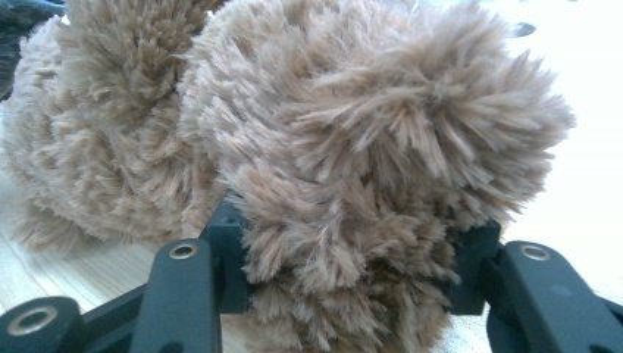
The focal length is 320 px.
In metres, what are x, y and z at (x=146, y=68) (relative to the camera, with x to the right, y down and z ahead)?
(-0.056, -0.037, 0.108)

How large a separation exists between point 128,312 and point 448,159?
0.07m

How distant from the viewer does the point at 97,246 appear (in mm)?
196

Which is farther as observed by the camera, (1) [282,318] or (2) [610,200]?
(2) [610,200]

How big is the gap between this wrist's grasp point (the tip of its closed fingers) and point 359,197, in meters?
0.04

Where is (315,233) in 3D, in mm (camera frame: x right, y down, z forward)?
(1, 12, 69)

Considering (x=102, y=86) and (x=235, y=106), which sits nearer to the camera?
(x=235, y=106)

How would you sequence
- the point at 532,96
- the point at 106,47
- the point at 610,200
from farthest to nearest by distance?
1. the point at 610,200
2. the point at 106,47
3. the point at 532,96

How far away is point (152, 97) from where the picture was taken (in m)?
0.11

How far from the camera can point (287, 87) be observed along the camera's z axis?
2.84 inches

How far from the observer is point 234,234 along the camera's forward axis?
72 millimetres

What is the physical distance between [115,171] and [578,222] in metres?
0.20

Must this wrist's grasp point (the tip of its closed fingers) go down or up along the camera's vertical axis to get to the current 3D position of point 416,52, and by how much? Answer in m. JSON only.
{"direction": "up", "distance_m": 0.032}

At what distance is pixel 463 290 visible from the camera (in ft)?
0.24

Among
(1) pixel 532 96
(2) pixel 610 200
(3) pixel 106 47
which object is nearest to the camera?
(1) pixel 532 96

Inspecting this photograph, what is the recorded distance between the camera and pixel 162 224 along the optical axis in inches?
4.51

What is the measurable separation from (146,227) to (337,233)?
3.44 inches

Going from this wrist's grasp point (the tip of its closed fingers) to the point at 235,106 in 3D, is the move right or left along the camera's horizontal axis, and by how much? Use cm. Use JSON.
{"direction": "left", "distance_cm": 2.7}

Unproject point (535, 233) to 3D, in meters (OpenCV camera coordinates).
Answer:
(0.106, 0.027, 0.150)

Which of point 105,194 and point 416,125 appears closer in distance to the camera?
point 416,125

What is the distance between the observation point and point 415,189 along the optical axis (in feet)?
0.22

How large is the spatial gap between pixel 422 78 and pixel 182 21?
0.292 feet

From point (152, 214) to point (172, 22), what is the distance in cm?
6.7

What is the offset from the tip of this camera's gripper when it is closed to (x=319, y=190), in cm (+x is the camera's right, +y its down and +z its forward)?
(-0.7, -0.3, -4.4)

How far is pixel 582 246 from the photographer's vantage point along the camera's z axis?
0.14 metres

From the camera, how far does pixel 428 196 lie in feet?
0.22

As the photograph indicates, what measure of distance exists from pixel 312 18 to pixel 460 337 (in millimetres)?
122
